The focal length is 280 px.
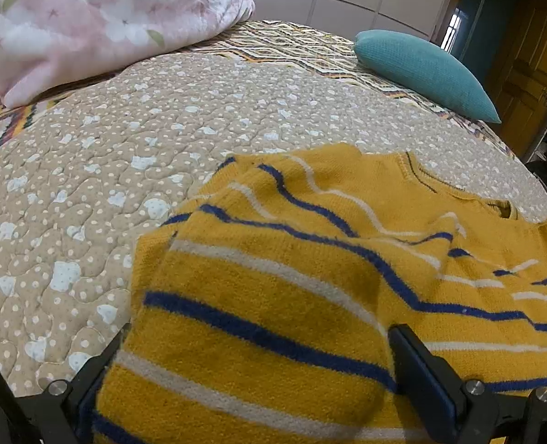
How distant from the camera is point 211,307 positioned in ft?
0.25

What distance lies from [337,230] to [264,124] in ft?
0.50

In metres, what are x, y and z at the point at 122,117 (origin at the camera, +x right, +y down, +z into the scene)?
(-0.131, -0.094, 0.209)

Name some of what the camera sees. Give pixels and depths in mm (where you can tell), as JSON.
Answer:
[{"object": "wooden door", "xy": [532, 70]}, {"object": "teal cushion", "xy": [422, 70], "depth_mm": 532}, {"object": "pink floral fleece blanket", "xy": [41, 18]}]

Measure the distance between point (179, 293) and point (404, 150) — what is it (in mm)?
283

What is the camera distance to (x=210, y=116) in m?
0.23

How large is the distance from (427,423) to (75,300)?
14.3 cm

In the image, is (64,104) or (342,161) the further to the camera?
(64,104)

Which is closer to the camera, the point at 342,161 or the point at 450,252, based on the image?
the point at 450,252

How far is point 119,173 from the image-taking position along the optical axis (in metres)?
0.16

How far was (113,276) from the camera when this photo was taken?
0.11m

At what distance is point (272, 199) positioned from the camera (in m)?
0.13

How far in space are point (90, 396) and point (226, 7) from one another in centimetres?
75.5

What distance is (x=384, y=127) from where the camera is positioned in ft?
1.03

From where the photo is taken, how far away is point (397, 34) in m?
0.59

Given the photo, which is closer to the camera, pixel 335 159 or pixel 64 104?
pixel 335 159

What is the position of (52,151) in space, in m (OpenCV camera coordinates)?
(-0.166, -0.058, 0.161)

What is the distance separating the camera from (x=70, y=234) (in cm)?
11.9
